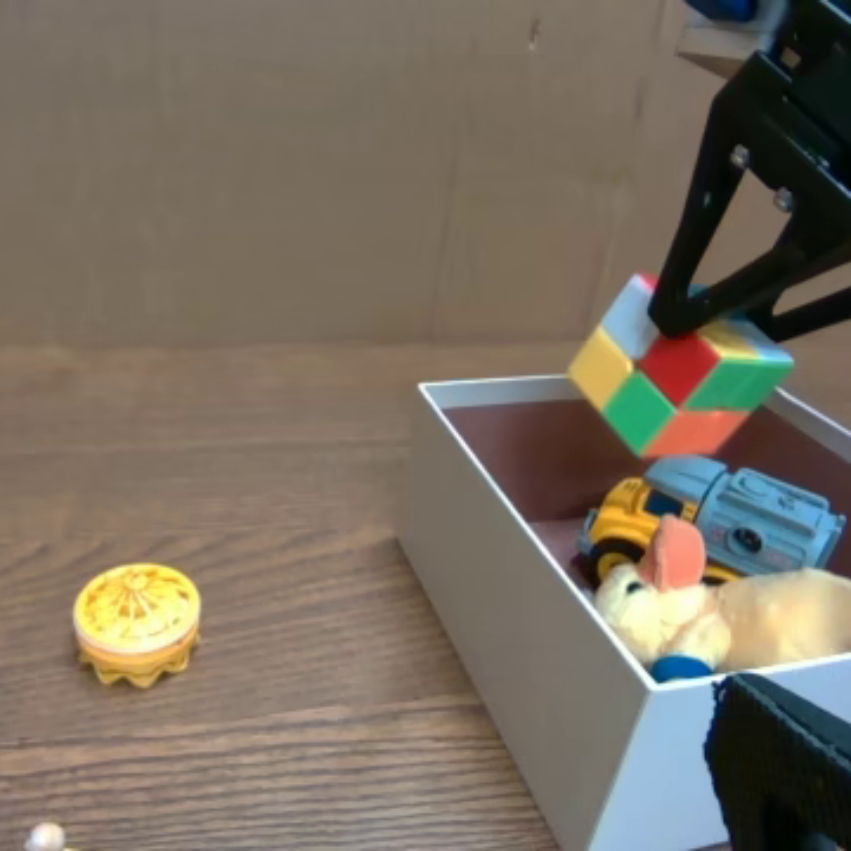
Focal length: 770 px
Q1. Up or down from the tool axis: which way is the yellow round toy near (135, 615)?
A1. Down.

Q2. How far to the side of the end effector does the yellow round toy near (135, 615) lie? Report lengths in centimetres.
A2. 8.3 cm left.

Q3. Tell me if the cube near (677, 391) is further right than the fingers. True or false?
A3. True.

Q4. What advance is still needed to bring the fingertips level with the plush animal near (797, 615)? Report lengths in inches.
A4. Approximately 6.1 in.

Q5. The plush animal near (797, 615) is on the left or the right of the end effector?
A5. Right.

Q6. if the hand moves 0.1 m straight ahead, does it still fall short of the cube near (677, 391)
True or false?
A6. True.

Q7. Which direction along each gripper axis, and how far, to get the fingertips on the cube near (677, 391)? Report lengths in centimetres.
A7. 12.3 cm right, 3.8 cm down, 18.7 cm forward.

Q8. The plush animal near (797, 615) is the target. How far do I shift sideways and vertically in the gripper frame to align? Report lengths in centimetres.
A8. 17.1 cm right, 11.5 cm down.

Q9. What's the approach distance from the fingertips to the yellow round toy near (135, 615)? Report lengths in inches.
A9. Approximately 7.0 in.

